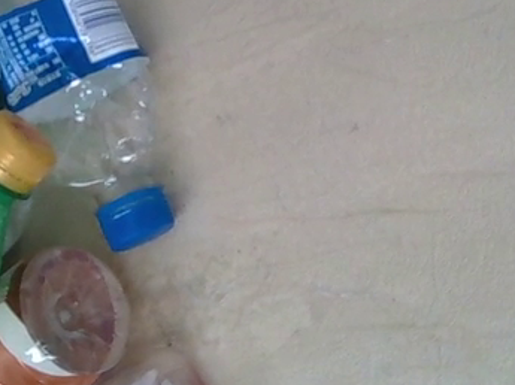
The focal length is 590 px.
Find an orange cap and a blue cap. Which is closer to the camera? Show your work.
Orange cap: pixel (9, 148), depth ≈ 20.8 cm
Blue cap: pixel (132, 220), depth ≈ 24.3 cm
Comparison: 20.8 < 24.3
Closer: orange cap
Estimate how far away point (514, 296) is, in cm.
21.3
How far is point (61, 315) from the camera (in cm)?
22.7
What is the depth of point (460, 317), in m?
0.220
